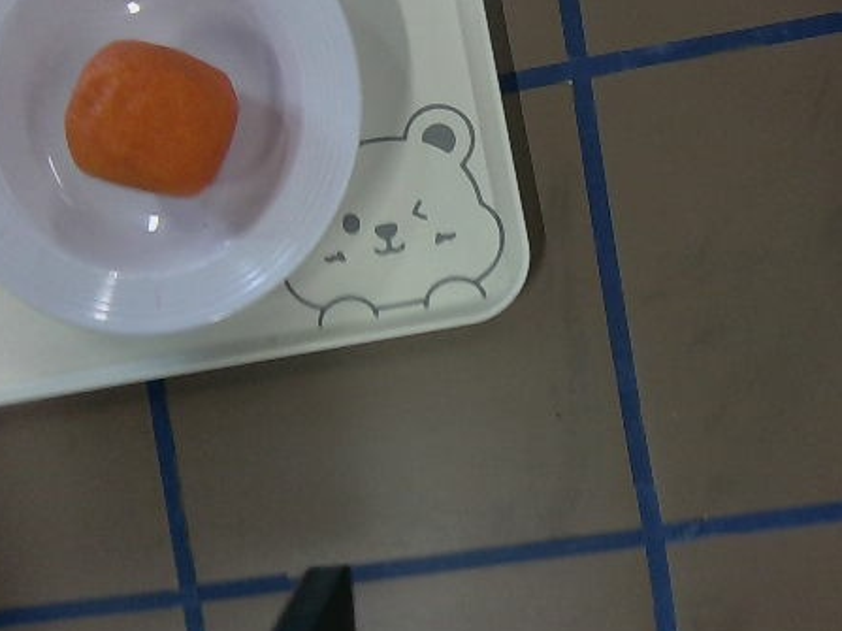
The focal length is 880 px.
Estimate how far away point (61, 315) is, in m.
0.44
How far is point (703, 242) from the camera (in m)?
0.43
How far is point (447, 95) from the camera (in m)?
0.44
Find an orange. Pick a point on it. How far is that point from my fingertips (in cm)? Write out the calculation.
Where the fingertips would meet: at (614, 581), depth ≈ 16.0 cm
Orange: at (151, 115), depth ≈ 40.3 cm
Forward = object depth − fingertip depth = 40.3 − 16.0 = 24.3 cm
Right of the fingertips ≈ -19.5 cm
Down from the fingertips ≈ -12.7 cm
Distance = √(forward² + right² + down²) = √(24.3² + (-19.5)² + (-12.7)²) = 33.6 cm
